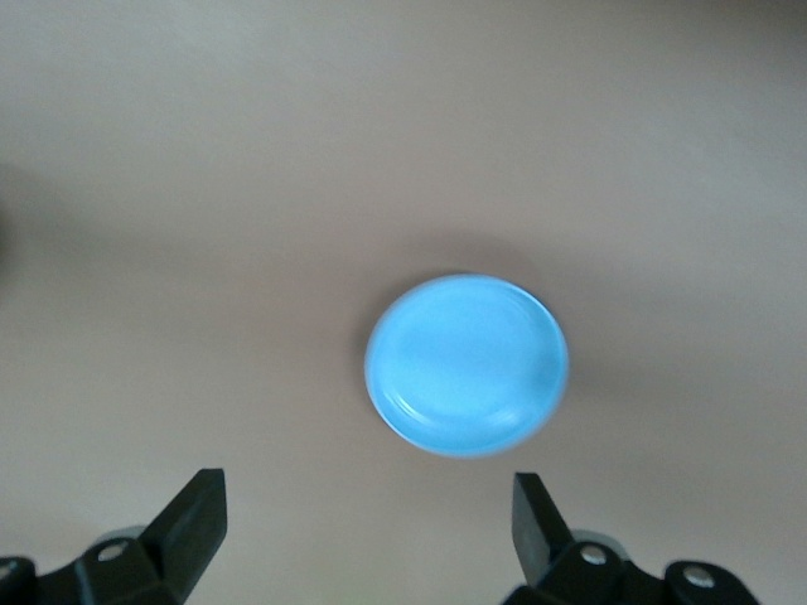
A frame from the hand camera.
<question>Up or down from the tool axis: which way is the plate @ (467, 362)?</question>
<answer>down</answer>
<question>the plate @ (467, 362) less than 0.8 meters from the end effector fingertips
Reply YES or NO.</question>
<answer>YES</answer>
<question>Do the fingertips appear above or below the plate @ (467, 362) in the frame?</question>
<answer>below</answer>
